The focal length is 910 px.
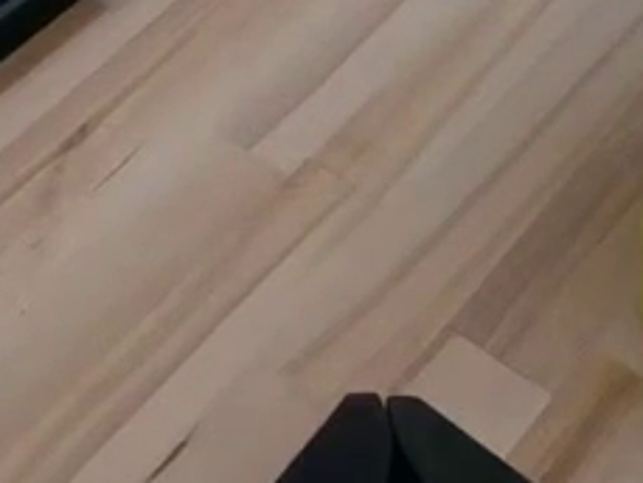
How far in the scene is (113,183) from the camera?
15.18 inches

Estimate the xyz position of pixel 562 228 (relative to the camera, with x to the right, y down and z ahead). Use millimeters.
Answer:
(94, -5, 356)

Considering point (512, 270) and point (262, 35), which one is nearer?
point (512, 270)

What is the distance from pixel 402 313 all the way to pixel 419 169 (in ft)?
0.22

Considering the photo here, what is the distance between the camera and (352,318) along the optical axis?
1.119 ft

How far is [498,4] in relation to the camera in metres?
0.43

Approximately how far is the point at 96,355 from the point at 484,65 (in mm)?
209

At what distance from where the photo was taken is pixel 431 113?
394mm

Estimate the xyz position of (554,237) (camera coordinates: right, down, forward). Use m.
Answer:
(0.090, -0.001, 0.355)

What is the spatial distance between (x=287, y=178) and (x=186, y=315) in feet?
0.24

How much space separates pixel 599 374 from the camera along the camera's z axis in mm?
321

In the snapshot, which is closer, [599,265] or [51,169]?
[599,265]

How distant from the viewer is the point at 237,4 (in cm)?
44.1

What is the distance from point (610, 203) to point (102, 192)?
0.21 metres

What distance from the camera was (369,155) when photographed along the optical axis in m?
0.38

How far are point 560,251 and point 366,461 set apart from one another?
0.921 ft

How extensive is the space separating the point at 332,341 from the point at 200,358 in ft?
0.16

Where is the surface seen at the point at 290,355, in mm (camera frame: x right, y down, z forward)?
(-11, 42, 334)

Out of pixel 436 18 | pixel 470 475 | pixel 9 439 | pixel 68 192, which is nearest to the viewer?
pixel 470 475

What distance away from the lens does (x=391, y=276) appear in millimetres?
350

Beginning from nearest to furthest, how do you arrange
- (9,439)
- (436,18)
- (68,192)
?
(9,439) < (68,192) < (436,18)

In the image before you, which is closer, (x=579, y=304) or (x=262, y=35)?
(x=579, y=304)

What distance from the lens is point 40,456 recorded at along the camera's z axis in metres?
0.32
